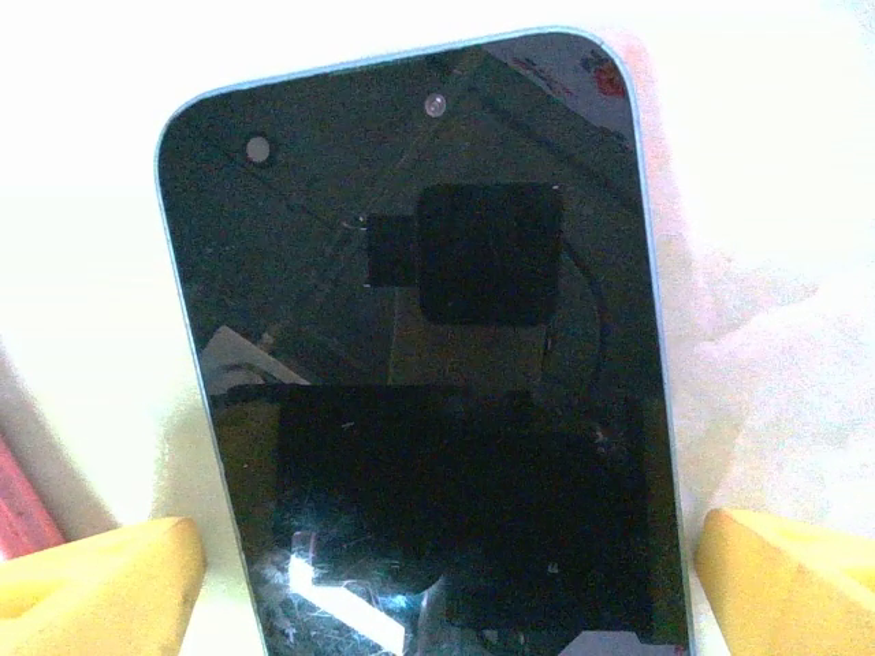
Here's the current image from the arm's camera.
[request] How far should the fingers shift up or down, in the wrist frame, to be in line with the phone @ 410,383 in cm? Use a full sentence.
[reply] In the end effector frame, the vertical misalignment between the approach axis and the phone @ 410,383 is 2.6 cm up.
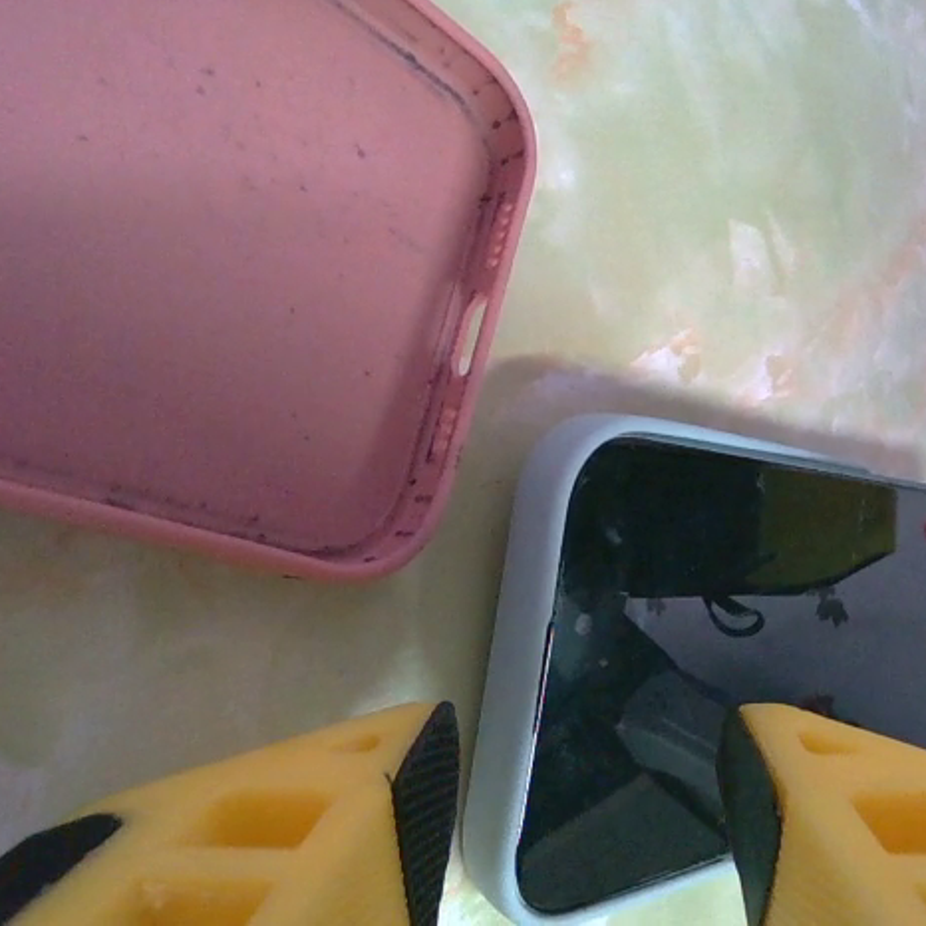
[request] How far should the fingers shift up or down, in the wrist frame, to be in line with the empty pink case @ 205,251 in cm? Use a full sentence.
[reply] In the end effector frame, the vertical misalignment between the approach axis and the empty pink case @ 205,251 is 4.9 cm up.
